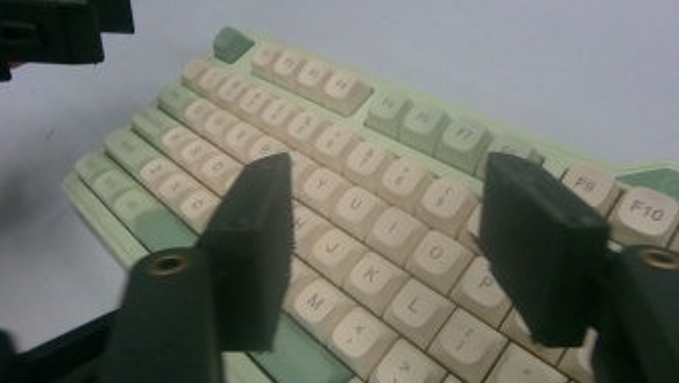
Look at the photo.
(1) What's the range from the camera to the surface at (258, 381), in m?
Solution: 0.147 m
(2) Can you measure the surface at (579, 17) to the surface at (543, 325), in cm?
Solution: 24.1 cm
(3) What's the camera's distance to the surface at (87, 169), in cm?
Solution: 22.9 cm
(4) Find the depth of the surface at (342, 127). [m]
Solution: 0.202 m
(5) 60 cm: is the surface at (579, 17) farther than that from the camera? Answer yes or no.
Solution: no
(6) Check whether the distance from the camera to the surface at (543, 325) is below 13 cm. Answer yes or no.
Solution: yes
